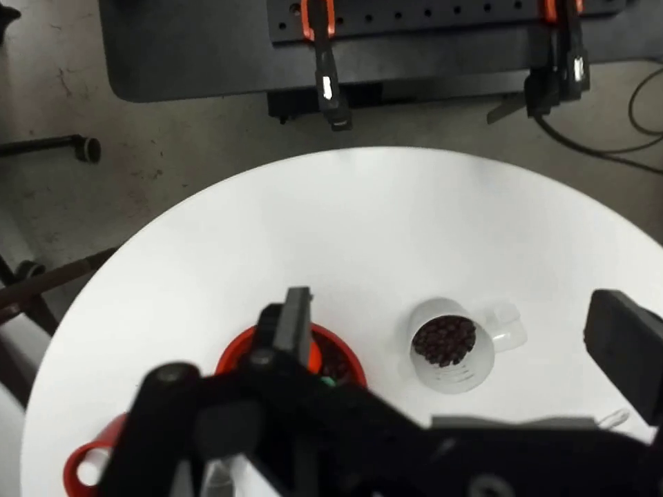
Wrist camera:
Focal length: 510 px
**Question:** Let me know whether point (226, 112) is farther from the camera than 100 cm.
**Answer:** Yes.

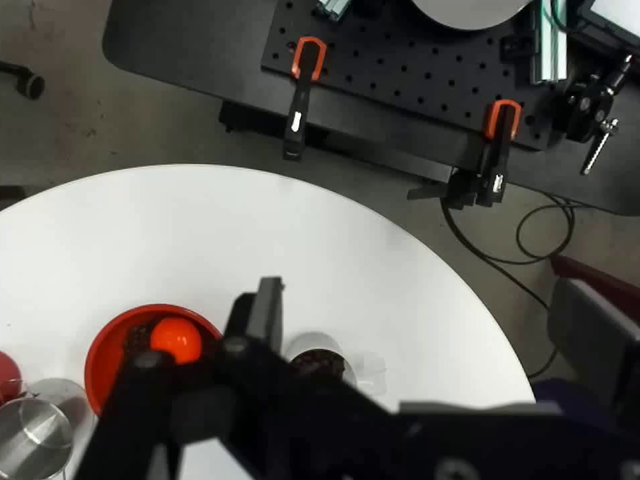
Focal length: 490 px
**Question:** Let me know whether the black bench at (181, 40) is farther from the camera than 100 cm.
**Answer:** No.

